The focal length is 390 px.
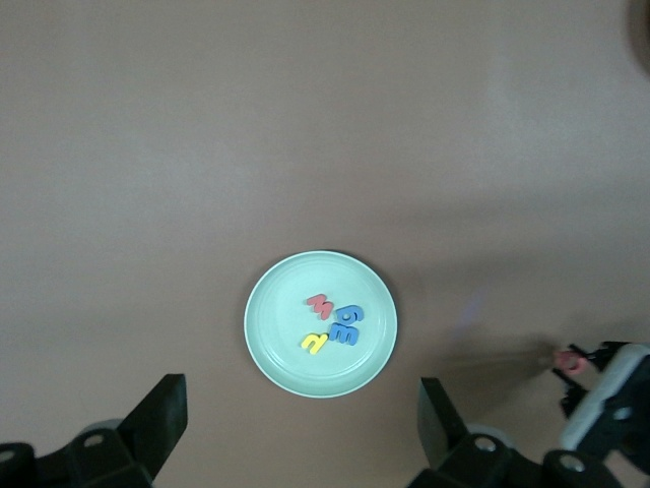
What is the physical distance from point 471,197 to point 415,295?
14.9cm

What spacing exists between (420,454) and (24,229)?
631mm

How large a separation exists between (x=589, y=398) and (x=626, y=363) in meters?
0.045

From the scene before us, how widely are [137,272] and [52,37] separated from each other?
311 mm

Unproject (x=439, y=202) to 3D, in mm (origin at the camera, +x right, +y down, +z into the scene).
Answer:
(147, -60, 519)

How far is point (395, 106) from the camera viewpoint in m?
0.502

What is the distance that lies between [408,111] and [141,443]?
0.480 metres

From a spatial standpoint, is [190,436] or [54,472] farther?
[190,436]

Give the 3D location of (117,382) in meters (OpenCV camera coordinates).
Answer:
(-0.297, 0.189, 0.549)

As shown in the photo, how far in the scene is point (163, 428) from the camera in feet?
0.422

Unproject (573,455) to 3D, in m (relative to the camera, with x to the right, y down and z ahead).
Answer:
(0.061, 0.052, 0.097)

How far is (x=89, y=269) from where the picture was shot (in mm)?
527

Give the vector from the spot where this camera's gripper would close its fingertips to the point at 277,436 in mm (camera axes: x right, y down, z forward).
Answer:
(-62, 208, 400)

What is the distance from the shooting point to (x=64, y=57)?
1.609 ft

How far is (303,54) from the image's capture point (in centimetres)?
49.3

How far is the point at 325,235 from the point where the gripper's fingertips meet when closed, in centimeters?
36.8

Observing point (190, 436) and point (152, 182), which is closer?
point (152, 182)

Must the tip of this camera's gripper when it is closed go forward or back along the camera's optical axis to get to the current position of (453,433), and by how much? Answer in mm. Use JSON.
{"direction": "back", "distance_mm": 50}

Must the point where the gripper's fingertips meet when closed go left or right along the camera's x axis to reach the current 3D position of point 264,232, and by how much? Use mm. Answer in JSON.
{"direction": "left", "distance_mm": 74}

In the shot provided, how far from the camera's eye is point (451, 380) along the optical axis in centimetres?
55.4

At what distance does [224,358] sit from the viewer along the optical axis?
546 millimetres

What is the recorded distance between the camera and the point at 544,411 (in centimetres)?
56.3

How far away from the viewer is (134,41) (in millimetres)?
489

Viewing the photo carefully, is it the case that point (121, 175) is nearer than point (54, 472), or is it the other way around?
point (54, 472)

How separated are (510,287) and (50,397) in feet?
2.167

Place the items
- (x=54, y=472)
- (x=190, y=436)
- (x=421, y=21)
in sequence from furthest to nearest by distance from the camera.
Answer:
(x=190, y=436) → (x=421, y=21) → (x=54, y=472)

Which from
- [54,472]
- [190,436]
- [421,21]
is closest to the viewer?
[54,472]
